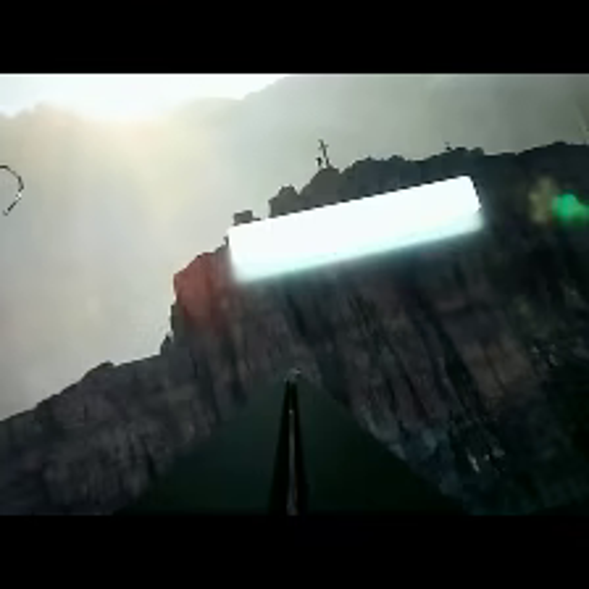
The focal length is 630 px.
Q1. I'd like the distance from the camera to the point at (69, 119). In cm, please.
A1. 60cm

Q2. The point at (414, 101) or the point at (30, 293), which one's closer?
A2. the point at (30, 293)

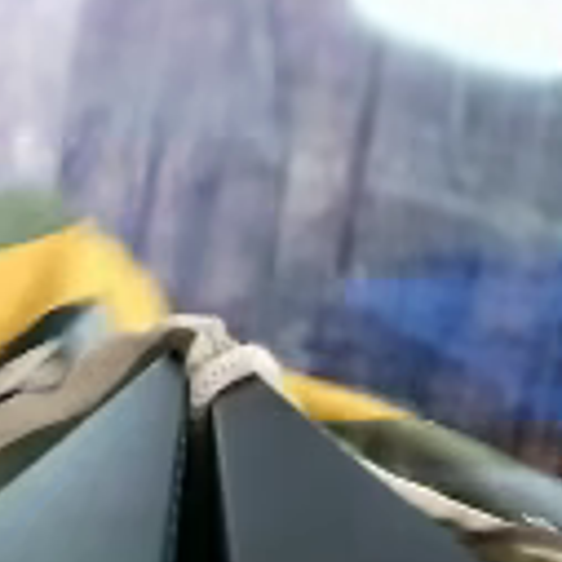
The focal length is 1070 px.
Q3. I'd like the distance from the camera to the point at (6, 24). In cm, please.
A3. 33cm

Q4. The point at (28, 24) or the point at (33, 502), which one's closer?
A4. the point at (33, 502)

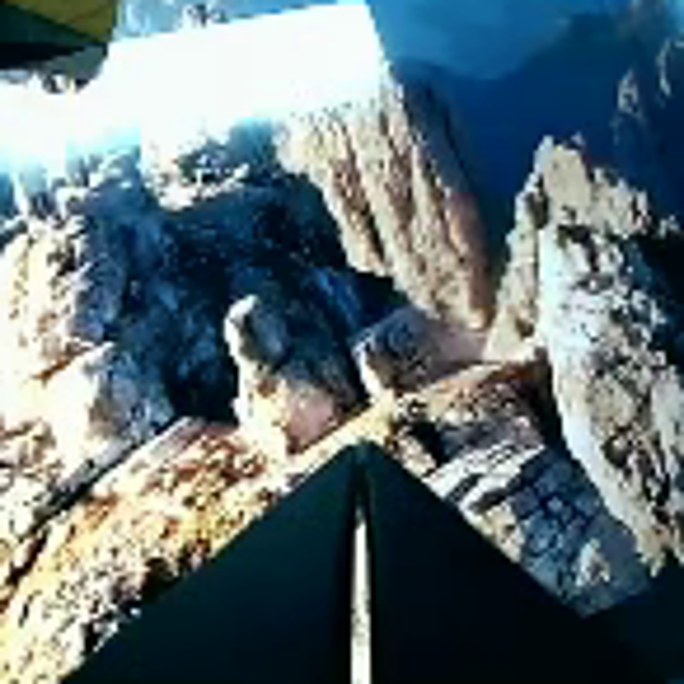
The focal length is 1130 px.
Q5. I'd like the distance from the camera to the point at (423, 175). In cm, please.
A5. 52cm

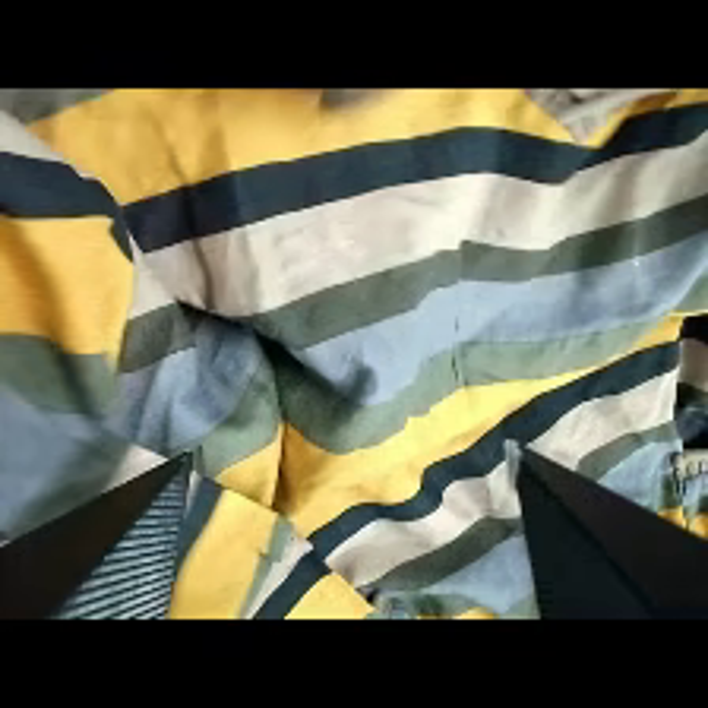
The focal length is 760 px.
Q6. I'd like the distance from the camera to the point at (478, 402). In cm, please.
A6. 29cm

